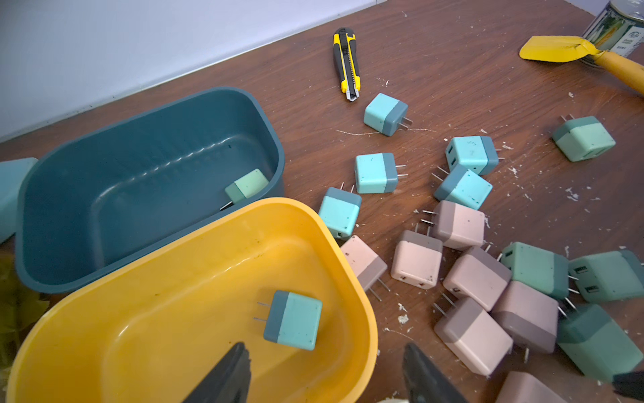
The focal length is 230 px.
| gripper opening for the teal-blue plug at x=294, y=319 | 1.7 inches |
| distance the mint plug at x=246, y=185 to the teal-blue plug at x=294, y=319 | 5.7 inches |
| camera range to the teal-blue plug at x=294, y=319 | 7.7 inches |
